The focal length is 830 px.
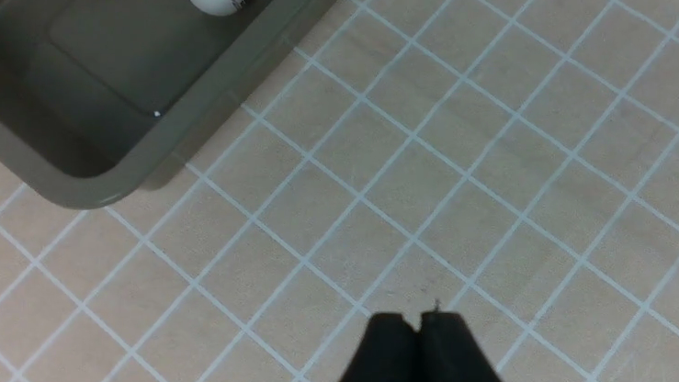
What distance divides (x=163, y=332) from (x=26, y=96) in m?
0.169

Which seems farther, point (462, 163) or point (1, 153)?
point (462, 163)

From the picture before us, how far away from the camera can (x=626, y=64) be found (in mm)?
472

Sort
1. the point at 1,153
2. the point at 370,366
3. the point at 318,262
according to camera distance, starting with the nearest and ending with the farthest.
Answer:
the point at 370,366, the point at 1,153, the point at 318,262

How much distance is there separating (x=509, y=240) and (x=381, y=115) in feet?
0.342

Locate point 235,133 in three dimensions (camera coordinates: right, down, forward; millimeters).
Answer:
(-61, -34, 491)

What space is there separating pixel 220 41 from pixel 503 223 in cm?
20.3

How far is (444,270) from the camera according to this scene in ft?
1.470

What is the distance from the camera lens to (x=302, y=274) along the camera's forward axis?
18.06 inches

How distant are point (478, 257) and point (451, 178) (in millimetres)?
48

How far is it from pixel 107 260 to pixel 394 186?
0.166 metres

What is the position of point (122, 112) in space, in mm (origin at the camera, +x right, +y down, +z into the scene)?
(-128, -47, 502)

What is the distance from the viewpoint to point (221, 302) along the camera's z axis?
0.460m

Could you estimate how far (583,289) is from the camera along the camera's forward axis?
435mm

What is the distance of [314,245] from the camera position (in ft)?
1.518

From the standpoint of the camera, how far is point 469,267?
1.466 feet

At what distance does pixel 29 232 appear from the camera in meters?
0.488

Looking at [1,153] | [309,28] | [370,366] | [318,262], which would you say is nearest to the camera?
[370,366]

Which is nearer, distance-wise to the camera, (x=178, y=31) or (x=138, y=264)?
(x=138, y=264)

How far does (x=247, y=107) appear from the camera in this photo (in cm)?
49.5

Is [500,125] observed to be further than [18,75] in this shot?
No

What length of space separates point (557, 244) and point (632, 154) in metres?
0.068

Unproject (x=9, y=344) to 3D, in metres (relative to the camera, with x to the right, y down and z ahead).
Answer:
(-0.178, 0.083, 0.469)
